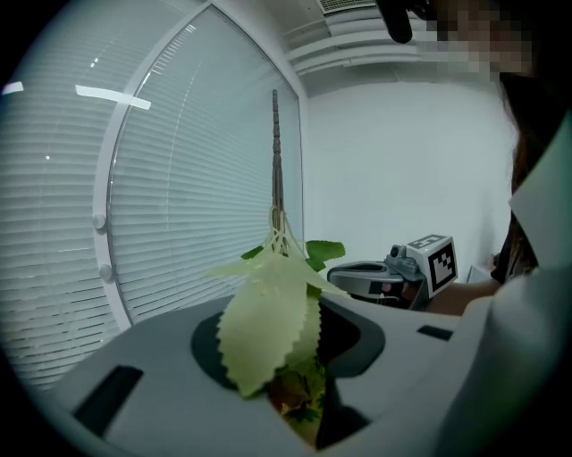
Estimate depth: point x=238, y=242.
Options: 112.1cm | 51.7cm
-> 51.7cm
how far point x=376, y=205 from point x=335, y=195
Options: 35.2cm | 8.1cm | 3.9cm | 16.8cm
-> 35.2cm
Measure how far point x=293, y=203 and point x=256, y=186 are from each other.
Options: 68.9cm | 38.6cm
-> 38.6cm
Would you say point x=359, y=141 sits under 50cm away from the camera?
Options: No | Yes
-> No
